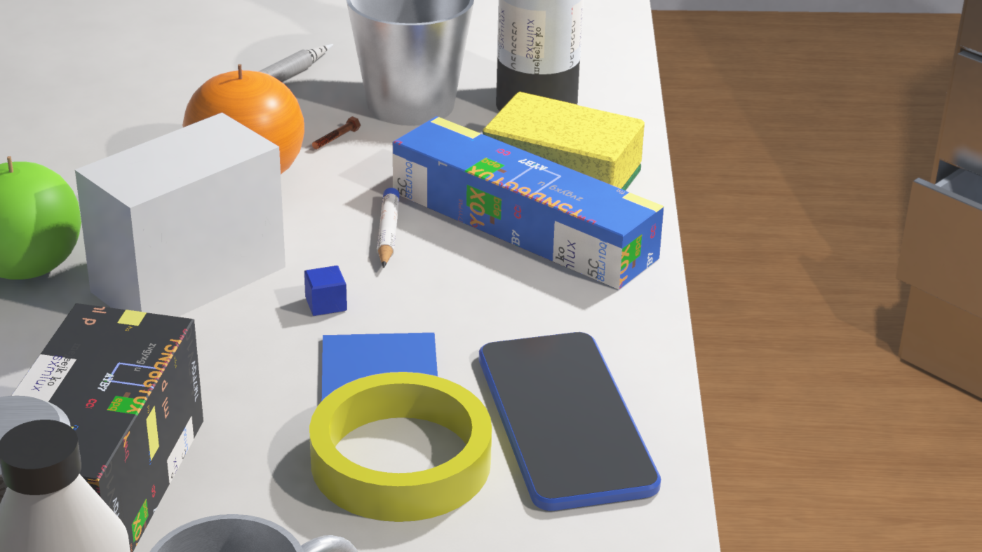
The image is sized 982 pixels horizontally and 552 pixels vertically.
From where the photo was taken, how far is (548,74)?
1.238 metres

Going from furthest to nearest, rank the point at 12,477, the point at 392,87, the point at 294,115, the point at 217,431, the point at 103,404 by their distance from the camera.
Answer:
the point at 392,87 > the point at 294,115 > the point at 217,431 > the point at 103,404 > the point at 12,477

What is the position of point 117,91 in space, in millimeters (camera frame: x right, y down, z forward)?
(-275, -136, 1288)

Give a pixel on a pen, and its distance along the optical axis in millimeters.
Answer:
(388,225), 1121 millimeters

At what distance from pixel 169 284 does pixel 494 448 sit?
0.227 metres

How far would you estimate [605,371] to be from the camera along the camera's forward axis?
3.279 feet

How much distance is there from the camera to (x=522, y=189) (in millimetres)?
1104

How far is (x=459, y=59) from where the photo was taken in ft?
4.074

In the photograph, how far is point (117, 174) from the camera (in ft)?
3.341

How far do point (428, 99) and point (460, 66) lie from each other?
3.5 cm

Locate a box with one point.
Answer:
[529,201]

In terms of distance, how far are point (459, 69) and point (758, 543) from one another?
967 mm

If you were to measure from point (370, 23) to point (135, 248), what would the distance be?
0.283m

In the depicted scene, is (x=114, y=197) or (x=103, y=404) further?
(x=114, y=197)

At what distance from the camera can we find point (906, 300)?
2.461 meters

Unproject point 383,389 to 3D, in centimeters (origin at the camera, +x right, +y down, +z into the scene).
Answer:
(-5.9, 6.3, 96.1)

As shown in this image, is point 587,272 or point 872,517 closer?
point 587,272

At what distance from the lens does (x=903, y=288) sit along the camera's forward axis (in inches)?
97.81

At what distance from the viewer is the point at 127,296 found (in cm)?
103.4
